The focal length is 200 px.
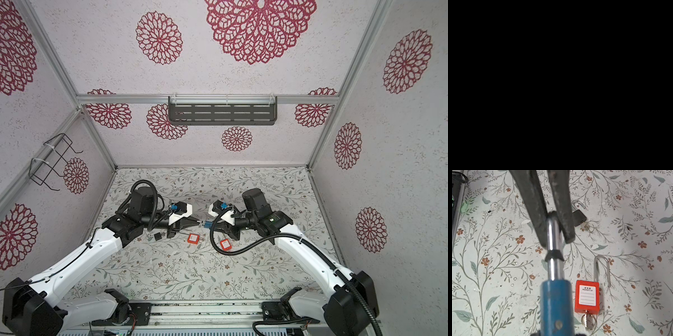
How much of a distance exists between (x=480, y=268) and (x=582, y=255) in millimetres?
195

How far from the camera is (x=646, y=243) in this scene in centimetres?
40.7

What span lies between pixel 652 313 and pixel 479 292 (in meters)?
0.294

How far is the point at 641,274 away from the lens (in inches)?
14.76

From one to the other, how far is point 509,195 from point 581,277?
252mm

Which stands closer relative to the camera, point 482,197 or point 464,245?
point 464,245

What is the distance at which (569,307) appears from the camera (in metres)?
0.083

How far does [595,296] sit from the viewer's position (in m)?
0.332

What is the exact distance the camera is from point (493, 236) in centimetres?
40.7

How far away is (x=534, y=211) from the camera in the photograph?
95mm

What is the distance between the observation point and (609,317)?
337 millimetres

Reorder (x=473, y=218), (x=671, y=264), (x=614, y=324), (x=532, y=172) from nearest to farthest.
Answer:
(x=532, y=172) < (x=614, y=324) < (x=671, y=264) < (x=473, y=218)

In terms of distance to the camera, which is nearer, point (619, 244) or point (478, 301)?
point (478, 301)

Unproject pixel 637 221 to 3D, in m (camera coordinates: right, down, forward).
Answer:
(0.164, -0.065, 0.433)

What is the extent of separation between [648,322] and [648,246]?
0.461 feet

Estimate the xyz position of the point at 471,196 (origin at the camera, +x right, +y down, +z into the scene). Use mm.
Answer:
(-216, -126, 459)

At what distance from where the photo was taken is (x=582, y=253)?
39.3 cm

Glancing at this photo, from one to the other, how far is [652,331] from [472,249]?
35.0 centimetres

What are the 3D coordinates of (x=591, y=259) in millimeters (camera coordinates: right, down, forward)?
(56, 10, 388)

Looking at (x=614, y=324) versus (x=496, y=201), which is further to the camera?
(x=496, y=201)

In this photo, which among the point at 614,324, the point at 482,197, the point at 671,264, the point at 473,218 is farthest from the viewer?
the point at 482,197

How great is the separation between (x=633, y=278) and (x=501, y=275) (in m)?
0.243

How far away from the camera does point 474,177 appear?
493 millimetres
